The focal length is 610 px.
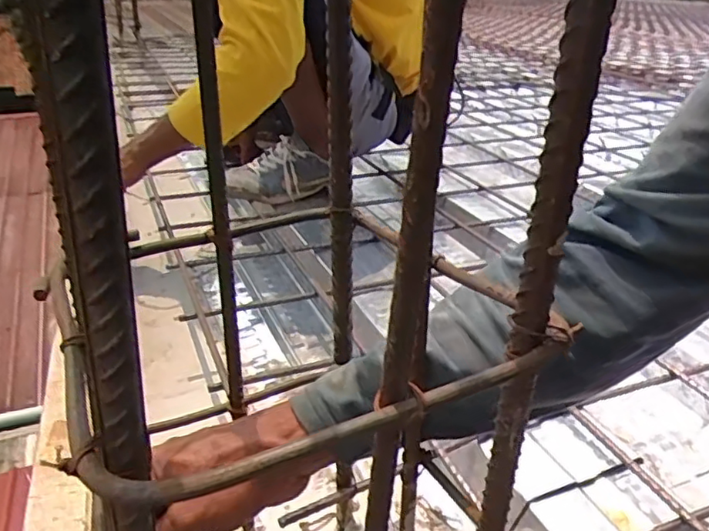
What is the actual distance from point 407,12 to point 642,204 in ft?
2.702

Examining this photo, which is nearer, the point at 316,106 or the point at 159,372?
the point at 159,372

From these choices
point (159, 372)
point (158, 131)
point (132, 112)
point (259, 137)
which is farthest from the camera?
point (132, 112)

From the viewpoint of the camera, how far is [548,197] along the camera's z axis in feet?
0.661

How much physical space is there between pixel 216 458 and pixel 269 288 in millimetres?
579

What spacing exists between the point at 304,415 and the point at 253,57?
0.596 metres

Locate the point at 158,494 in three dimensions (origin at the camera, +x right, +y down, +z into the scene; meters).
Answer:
(-0.055, 0.065, 0.172)

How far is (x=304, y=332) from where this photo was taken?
2.759 ft

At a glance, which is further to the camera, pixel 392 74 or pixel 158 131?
pixel 392 74

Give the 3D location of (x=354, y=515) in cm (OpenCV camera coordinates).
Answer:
(0.0, 21.8, 53.1)

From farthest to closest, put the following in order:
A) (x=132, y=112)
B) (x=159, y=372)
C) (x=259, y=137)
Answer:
1. (x=132, y=112)
2. (x=259, y=137)
3. (x=159, y=372)

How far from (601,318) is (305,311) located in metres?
0.597

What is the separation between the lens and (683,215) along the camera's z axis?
11.27 inches

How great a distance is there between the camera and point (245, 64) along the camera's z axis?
2.698ft

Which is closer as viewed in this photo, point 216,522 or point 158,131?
point 216,522

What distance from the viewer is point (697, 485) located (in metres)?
0.605

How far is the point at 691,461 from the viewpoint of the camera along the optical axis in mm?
634

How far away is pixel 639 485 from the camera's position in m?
0.529

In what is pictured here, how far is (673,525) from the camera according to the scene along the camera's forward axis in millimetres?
486

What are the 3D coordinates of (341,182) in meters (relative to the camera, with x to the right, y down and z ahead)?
(-0.008, -0.050, 0.364)

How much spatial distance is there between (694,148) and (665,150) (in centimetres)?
1.5

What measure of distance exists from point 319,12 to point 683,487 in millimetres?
684

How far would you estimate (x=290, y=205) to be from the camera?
3.683 ft
